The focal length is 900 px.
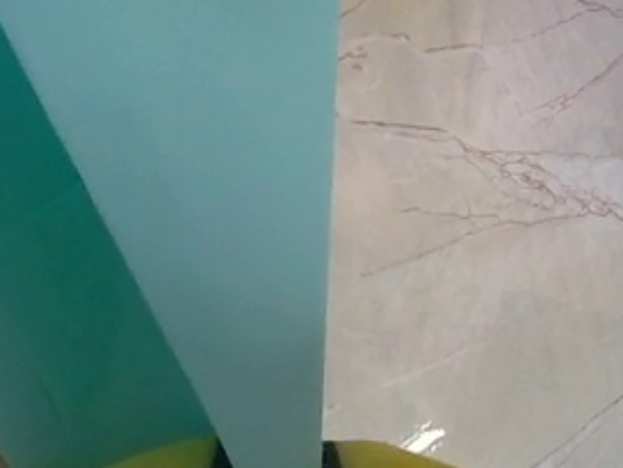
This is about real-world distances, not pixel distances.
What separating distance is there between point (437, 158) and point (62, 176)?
0.057 meters

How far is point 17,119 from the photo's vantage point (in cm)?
7.6

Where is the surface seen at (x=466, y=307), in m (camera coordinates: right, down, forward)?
(0.022, 0.010, 0.133)

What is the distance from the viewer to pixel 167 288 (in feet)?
0.242

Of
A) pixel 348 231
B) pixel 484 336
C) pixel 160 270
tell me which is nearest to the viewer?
pixel 160 270

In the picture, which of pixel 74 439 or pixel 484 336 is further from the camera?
pixel 484 336

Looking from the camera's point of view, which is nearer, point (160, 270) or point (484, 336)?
point (160, 270)

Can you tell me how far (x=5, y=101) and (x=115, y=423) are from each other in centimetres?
3.5

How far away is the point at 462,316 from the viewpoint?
133 millimetres

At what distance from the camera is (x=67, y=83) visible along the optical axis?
0.064 meters

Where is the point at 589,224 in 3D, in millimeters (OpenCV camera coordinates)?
(47, -2, 154)

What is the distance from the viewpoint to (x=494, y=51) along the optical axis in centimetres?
12.5

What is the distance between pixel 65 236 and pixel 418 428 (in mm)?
67

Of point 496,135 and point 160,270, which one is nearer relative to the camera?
point 160,270

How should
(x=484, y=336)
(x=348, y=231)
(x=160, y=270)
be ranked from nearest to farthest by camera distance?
(x=160, y=270) → (x=348, y=231) → (x=484, y=336)

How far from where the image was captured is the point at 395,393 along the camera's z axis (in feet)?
0.412

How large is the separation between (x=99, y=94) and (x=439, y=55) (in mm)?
62

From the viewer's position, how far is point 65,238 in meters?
0.082

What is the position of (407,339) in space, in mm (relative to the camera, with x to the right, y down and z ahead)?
(13, 14, 125)

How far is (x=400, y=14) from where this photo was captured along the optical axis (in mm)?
110

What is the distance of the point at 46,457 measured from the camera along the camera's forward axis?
8.7 cm

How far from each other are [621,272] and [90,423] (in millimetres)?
109
